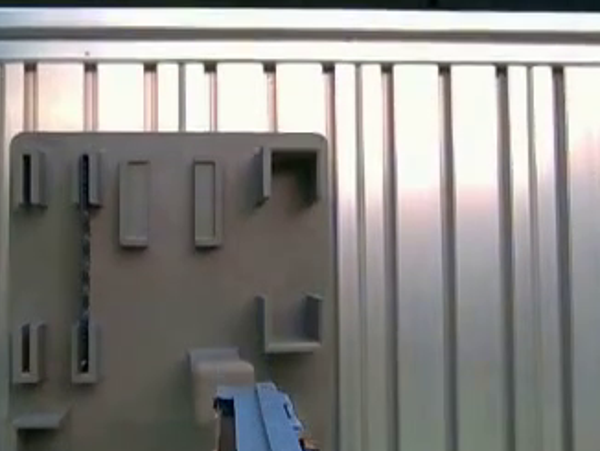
Query: Is the separation between pixel (403, 229) and the camera under 120 cm? Reply YES or NO.
Result: YES
Query: Is the separation between pixel (475, 304) and the camera under 100 cm? Reply YES or NO.
Result: YES
Query: Is the separation between pixel (240, 124) and the camera under 20 cm? Reply YES or NO.
Result: NO
